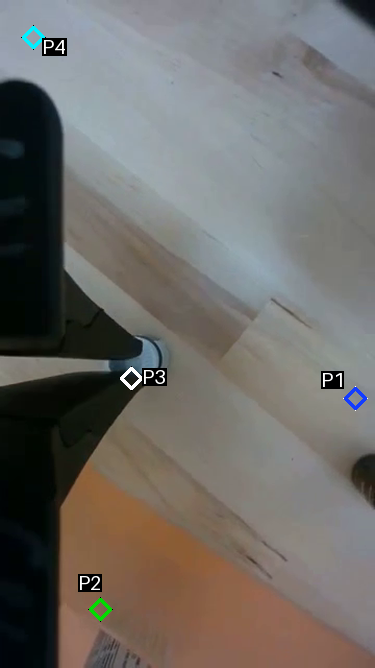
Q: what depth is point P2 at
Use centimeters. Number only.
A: 15.4
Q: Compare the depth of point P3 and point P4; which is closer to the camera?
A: point P3
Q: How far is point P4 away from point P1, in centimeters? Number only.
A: 21.9
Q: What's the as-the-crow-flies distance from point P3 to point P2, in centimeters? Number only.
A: 13.0
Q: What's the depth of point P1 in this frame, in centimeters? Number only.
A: 14.0
